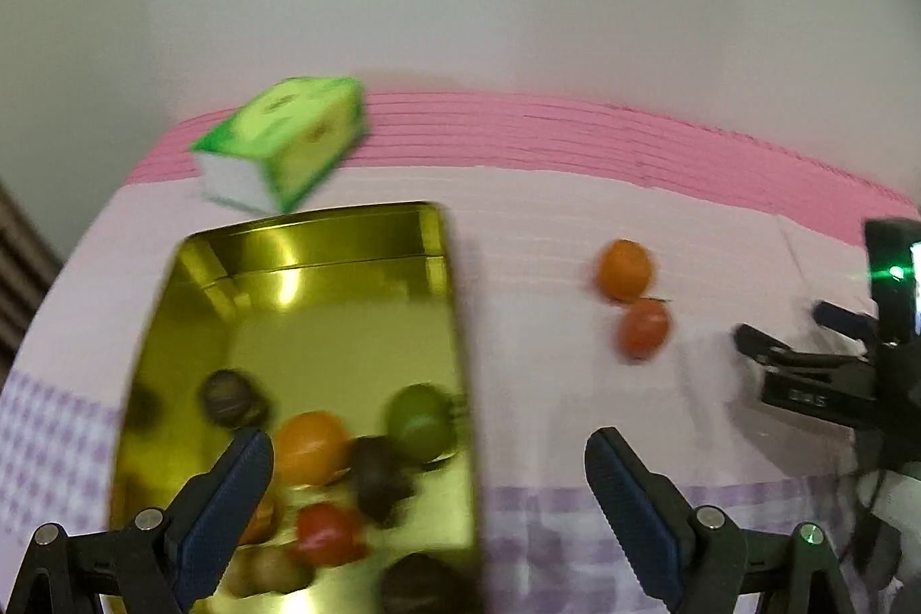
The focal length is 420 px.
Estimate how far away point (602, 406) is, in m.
0.208
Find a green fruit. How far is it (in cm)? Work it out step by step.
Pixel: (422, 431)
Edges: (413, 384), (426, 463)
Size in the image = √((426 - 413)² + (463 - 384)²) = 80 px
Actual size ≈ 3.7 cm
Depth = focal length × actual size / size in the image = 420 × 3.7 / 80 = 19.4 cm
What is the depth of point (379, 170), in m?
0.336
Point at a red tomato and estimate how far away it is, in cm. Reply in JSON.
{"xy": [329, 531], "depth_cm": 15.7}
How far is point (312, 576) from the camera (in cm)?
16.5
